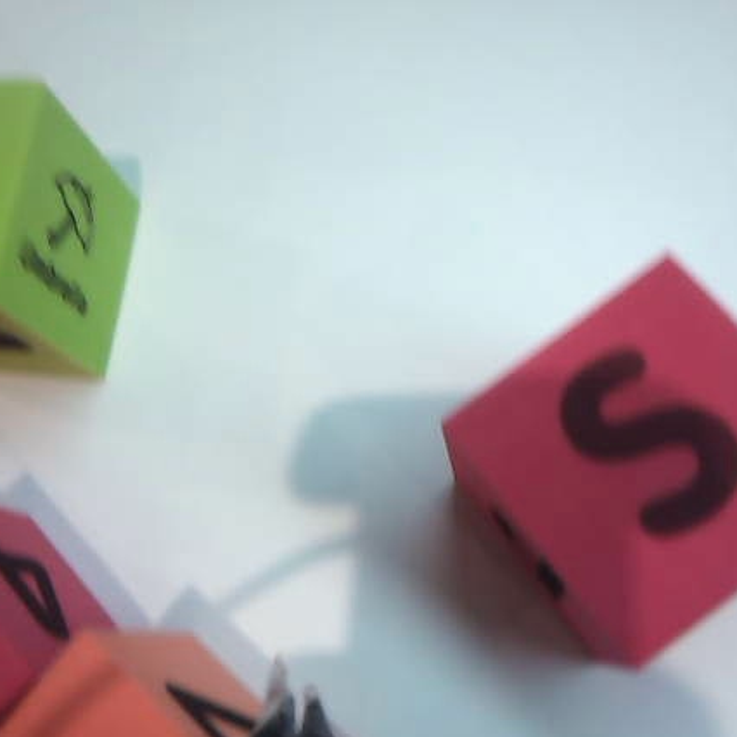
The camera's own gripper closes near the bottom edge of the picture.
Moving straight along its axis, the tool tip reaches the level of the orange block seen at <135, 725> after 21 millimetres.
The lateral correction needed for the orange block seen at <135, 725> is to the left.
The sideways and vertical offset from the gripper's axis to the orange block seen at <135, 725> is 30 millimetres left and 30 millimetres down.
